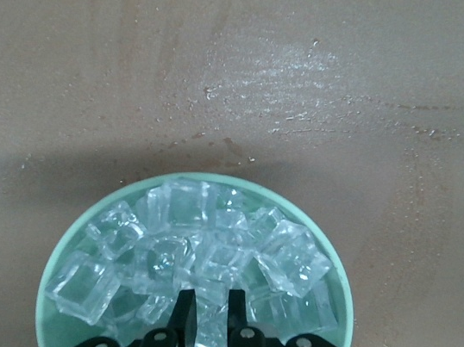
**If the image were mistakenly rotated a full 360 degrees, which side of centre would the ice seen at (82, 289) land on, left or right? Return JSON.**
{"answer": "left"}

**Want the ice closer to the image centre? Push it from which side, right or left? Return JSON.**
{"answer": "left"}

